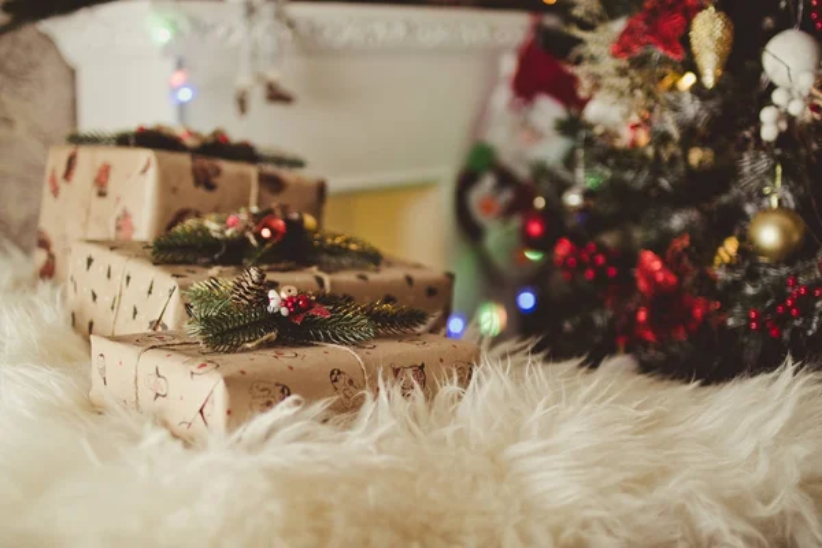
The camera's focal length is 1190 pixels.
How do the pine sprig near (x=266, y=324) and the red berry cluster near (x=785, y=308) compare, which is closer to the camera?
The pine sprig
How much distance separates the camera from the white bauble near (x=791, y=56) (centimeters)? Round it.
123 centimetres
how far away is the gold bauble near (x=711, y=44) from the camera in this shot
Use centimeters. Round it.
125 centimetres
What does the gold bauble near (x=711, y=44) measure lengthwise (centimeters)? Round it.
9 centimetres
